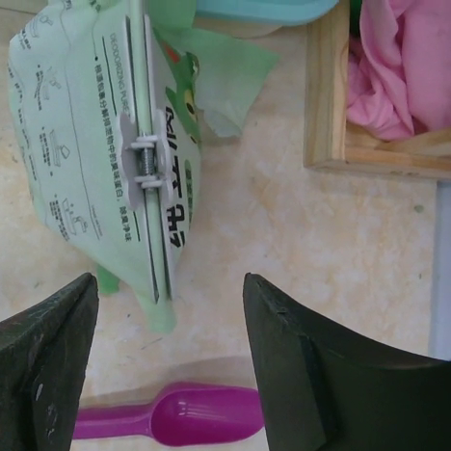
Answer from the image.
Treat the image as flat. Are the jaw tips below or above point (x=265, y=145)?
below
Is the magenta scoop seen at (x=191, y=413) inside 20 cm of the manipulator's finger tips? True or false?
false
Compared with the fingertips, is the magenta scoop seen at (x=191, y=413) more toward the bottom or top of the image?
bottom
